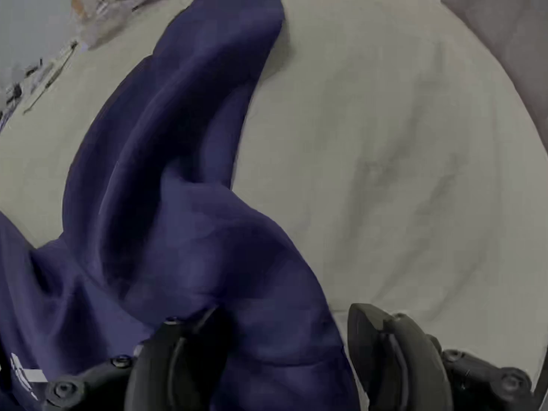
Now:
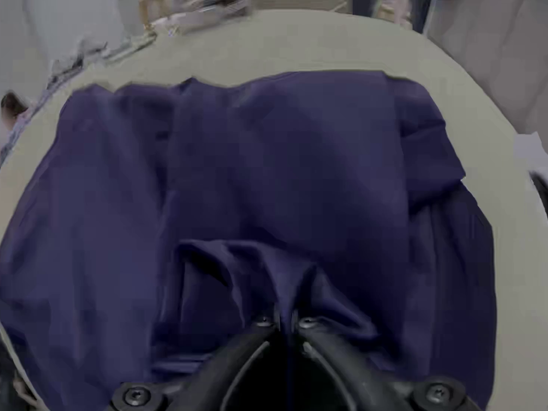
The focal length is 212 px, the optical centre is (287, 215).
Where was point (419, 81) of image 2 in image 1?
[473, 194]
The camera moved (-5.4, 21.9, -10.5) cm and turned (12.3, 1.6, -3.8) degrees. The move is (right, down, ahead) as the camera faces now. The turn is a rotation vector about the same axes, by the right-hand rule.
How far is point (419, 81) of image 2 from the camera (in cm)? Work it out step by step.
Same point in image 1: (473, 194)
Lens distortion: too large to triangulate
Depth by eye ~ 23.1 cm
